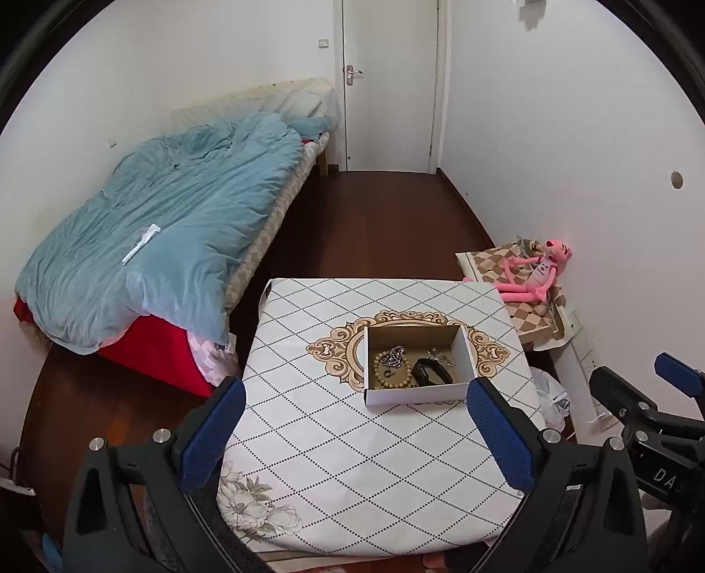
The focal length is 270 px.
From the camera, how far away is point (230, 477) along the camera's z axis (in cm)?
33.8

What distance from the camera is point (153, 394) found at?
2.797 ft

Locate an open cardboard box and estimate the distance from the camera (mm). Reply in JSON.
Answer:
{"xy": [419, 395], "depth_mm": 409}

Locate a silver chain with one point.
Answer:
[393,356]

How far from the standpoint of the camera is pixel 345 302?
0.609 m

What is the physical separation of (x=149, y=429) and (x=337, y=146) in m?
2.510

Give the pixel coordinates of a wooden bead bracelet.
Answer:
(382, 375)

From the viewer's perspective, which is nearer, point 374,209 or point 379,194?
point 374,209

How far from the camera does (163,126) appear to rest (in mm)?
1776

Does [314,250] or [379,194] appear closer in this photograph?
[314,250]

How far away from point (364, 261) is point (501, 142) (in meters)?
1.044

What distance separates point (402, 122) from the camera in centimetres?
202.4

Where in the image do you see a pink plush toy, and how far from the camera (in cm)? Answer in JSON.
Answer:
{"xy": [533, 273], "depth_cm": 87.6}

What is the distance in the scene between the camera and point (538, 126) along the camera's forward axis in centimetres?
78.8

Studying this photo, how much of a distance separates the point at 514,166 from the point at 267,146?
4.168 ft

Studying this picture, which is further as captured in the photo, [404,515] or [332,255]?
[332,255]

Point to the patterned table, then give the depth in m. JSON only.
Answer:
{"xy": [353, 463], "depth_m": 0.369}

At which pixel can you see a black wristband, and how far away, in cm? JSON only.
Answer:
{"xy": [432, 373], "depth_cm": 47.7}

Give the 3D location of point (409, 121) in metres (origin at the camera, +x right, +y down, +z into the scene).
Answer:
(0.492, -1.599, 2.013)

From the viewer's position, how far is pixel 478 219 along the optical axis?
1.616m

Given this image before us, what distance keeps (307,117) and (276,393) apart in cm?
214.1

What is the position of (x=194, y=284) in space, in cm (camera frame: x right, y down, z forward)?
(-33.6, -3.1, 49.9)

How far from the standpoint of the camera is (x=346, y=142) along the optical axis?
7.171ft
